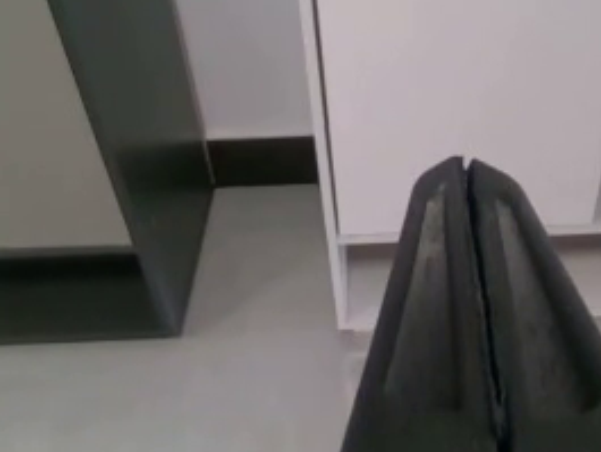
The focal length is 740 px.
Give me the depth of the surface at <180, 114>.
About 87.6 centimeters.
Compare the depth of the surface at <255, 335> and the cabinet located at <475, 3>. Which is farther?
The surface at <255, 335>.
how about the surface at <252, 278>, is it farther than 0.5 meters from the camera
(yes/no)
Yes.
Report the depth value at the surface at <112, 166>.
About 68.5 centimeters.
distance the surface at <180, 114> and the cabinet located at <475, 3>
About 41.9 centimeters.
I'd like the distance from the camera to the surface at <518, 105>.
About 61.2 centimeters.
